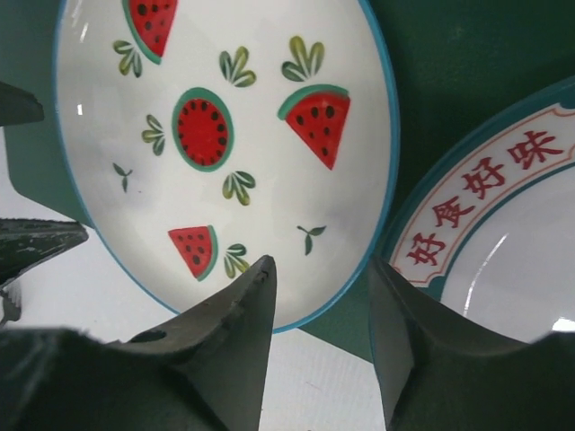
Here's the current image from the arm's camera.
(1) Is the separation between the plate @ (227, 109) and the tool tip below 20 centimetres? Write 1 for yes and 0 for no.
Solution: 1
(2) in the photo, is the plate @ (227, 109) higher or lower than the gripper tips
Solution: higher
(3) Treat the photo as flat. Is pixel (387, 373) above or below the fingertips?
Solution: below
